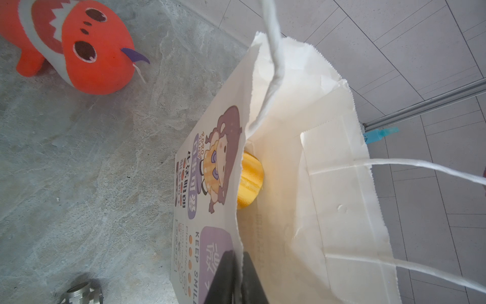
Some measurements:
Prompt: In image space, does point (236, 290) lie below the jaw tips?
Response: Yes.

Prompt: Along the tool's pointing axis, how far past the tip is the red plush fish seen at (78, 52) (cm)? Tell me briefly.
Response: Roughly 19.3 cm.

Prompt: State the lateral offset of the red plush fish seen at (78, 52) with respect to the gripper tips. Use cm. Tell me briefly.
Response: About 19.8 cm to the left, I think.

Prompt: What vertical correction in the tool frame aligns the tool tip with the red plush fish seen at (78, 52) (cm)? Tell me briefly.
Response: About 10.6 cm up.

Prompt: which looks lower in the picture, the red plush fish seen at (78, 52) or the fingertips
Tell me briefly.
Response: In the picture, the fingertips appear lower than the red plush fish seen at (78, 52).

